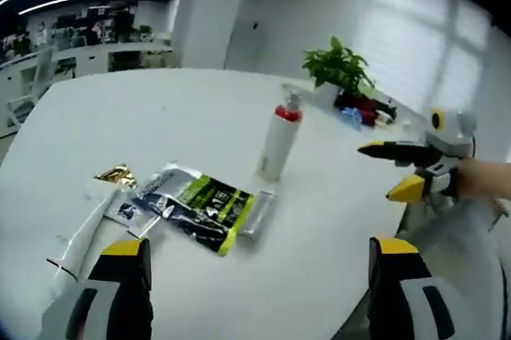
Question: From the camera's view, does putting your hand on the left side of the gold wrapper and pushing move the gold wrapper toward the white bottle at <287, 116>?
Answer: yes

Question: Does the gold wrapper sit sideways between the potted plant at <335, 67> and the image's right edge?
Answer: no

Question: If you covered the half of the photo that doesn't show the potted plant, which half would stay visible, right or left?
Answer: right

